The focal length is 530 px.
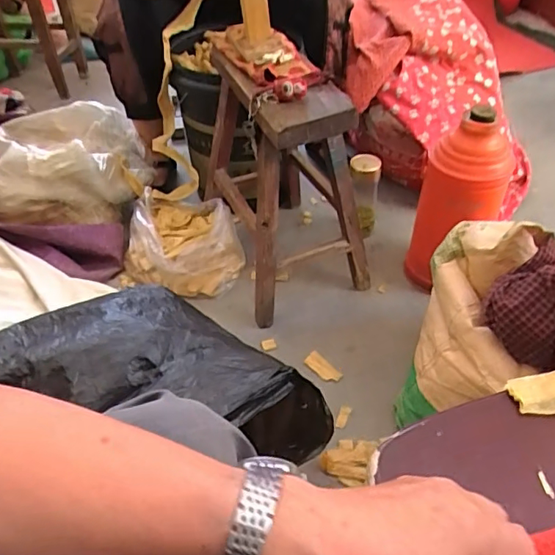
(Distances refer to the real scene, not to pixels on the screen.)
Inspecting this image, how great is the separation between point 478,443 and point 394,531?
7.02 inches

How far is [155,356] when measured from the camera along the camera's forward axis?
2.233ft

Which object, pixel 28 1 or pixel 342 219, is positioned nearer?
pixel 342 219

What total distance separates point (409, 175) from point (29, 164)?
909 mm

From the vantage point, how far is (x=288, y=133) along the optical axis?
2.646 ft

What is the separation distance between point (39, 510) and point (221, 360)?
0.437 metres

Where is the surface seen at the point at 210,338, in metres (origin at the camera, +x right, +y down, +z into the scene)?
(-0.089, 0.081, 0.702)

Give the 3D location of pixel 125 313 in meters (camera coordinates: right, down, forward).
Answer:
(-0.210, 0.049, 0.731)

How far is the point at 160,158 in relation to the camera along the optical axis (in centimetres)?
139.1

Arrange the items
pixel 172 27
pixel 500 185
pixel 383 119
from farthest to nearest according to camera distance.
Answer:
pixel 383 119
pixel 172 27
pixel 500 185

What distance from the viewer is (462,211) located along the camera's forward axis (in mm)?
1017

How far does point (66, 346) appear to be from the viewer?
68.5 cm

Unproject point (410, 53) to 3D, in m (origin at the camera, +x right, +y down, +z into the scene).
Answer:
(0.321, -0.541, 1.271)

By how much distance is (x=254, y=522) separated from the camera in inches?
9.79

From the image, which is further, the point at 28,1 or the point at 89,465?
the point at 28,1

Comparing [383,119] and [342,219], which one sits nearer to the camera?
[342,219]

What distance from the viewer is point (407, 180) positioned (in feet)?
4.558

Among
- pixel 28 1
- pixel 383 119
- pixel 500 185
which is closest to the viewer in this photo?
pixel 500 185

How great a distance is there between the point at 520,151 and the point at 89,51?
69.44 inches

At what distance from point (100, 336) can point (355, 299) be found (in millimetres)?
614

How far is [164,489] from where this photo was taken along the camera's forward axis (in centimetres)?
25.1

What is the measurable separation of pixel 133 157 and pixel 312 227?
0.492 meters

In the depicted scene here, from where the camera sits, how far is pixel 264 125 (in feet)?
2.785
